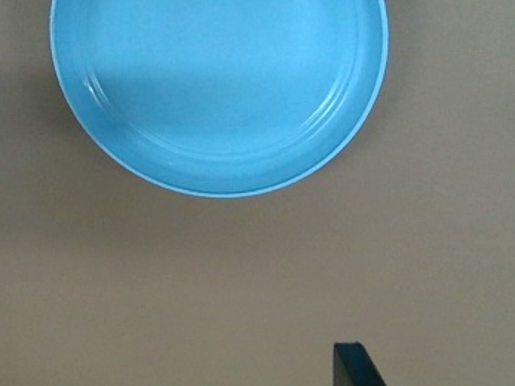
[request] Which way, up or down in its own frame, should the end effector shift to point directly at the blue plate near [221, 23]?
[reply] It's up in the gripper's frame.
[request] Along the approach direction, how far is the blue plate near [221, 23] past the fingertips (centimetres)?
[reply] I'd say 19.9 centimetres.
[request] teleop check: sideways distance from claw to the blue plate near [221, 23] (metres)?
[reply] Probably 0.024 metres to the right.
